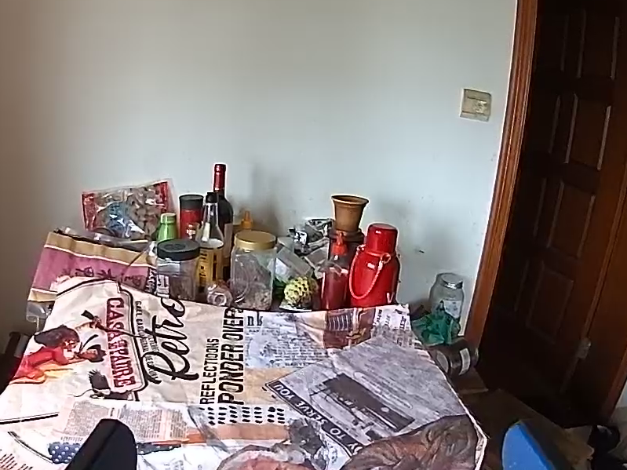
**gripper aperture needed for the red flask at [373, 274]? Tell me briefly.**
The red flask at [373, 274] measures 10.5 cm across.

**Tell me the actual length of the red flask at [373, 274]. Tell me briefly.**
The maximum extent of the red flask at [373, 274] is roughly 17.7 cm.

